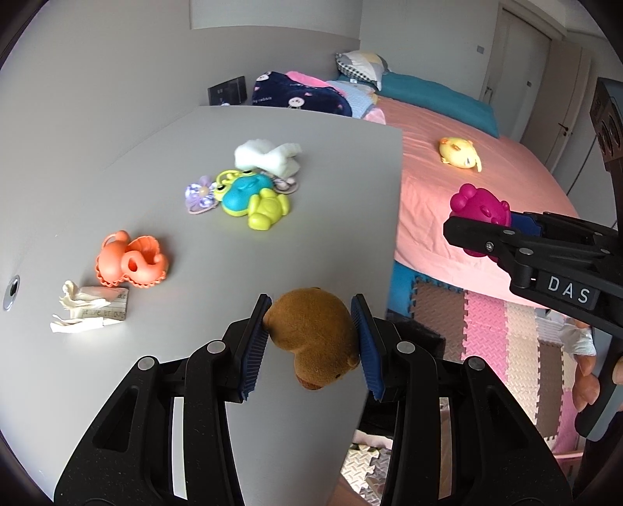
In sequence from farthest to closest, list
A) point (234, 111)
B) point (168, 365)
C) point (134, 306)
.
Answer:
point (234, 111), point (134, 306), point (168, 365)

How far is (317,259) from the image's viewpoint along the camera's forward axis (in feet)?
0.646

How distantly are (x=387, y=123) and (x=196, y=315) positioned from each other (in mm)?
1315

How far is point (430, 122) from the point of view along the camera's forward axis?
1.287 metres

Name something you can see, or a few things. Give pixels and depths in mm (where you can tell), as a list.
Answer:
- brown plush bear (312,339): 91 mm
- table (117,370)
- orange toy (131,261): 156 mm
- round metal fitting (11,292)
- yellow-green bear toy (269,208): 210 mm
- white cloth (267,156): 199 mm

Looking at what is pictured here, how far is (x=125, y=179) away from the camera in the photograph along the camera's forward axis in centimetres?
27.3

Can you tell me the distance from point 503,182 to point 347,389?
1265 mm

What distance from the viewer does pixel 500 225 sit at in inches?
4.06

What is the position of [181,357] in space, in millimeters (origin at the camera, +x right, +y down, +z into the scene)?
(-91, 75, 136)

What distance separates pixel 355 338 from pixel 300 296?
3.0 centimetres

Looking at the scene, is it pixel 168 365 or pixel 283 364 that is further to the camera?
pixel 283 364

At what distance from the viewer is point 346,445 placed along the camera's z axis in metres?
0.108

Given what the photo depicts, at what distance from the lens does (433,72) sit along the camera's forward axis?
203.0 centimetres

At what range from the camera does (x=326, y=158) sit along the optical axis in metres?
0.303

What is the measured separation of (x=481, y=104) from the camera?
1437mm

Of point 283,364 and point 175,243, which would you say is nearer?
point 283,364

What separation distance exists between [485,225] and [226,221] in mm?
211

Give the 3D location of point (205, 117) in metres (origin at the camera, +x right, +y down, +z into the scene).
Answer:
(-0.230, -0.278, 0.419)
